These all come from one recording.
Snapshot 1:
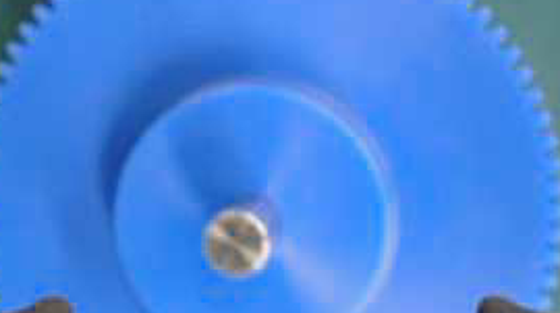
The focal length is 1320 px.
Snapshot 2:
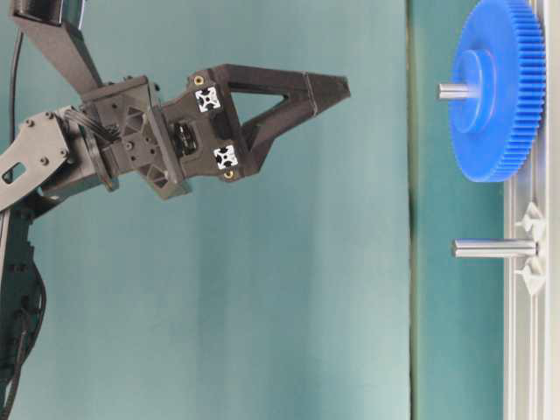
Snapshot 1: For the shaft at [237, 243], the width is 1.2 cm.
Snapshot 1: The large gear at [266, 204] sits 25.9 cm from the camera.
